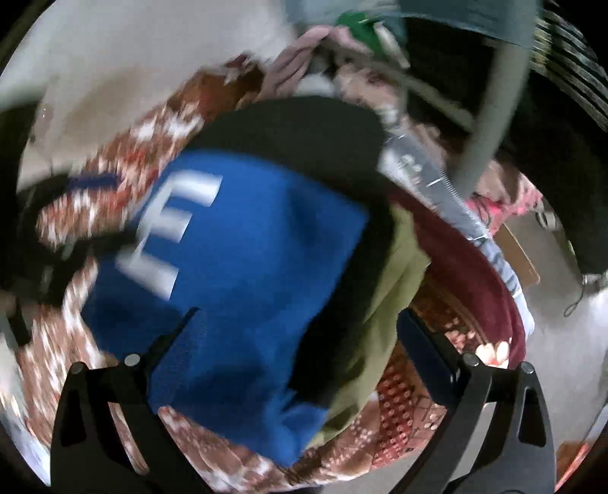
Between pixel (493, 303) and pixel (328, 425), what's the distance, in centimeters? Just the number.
25.8

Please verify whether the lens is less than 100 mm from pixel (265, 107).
No

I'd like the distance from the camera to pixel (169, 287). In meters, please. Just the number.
0.149

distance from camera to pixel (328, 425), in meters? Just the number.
0.184

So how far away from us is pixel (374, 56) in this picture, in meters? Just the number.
0.392

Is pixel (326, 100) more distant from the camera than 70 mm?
Yes

